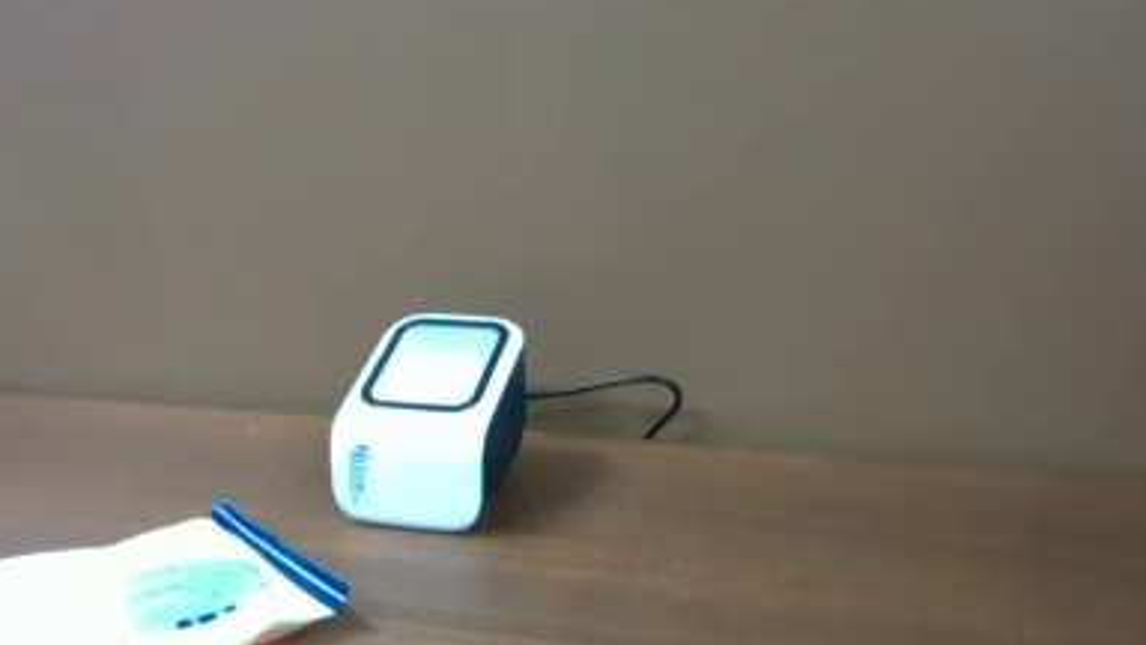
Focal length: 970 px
i need the depth for the white scanner at 431,419
Answer:
About 0.519 m.
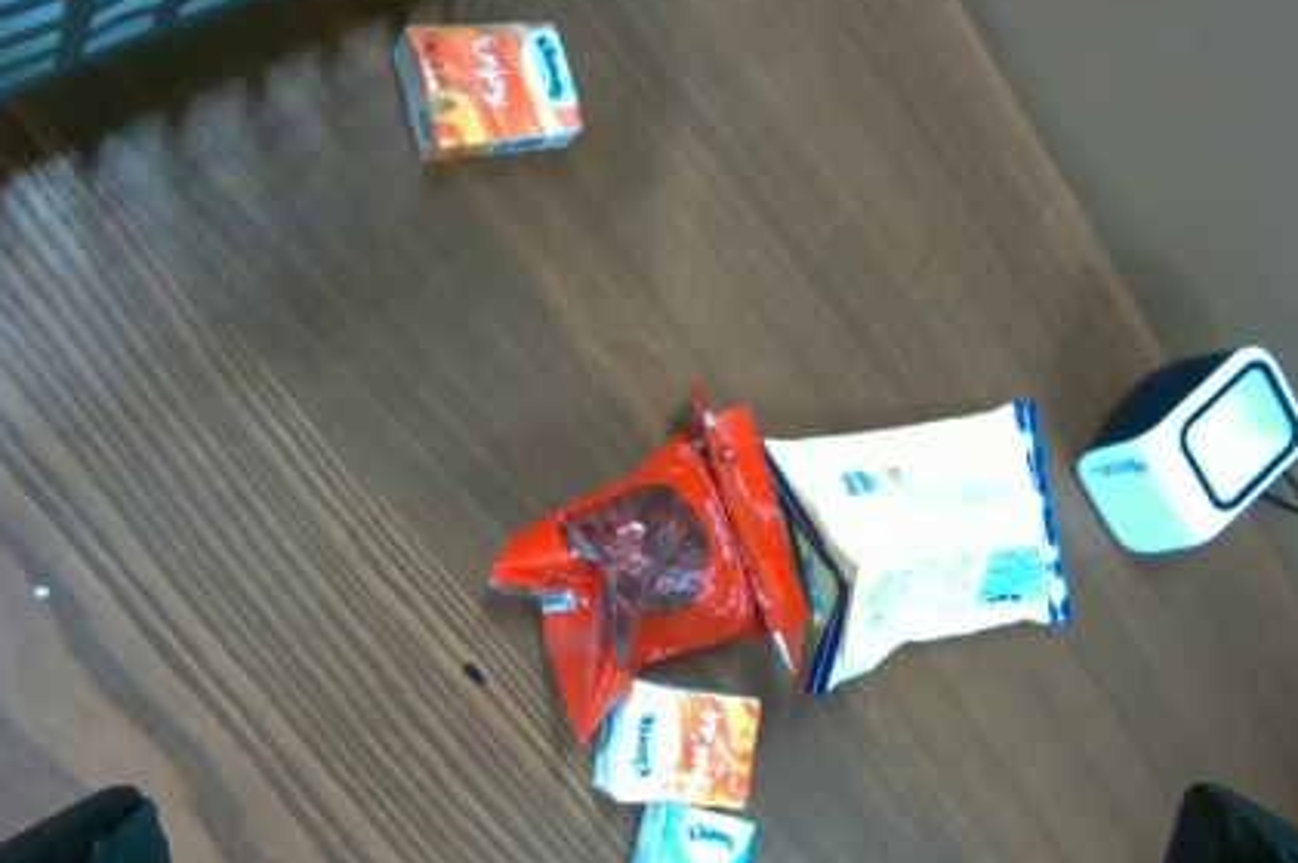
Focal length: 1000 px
i need the depth for the small orange box at 485,72
Answer:
About 0.435 m.
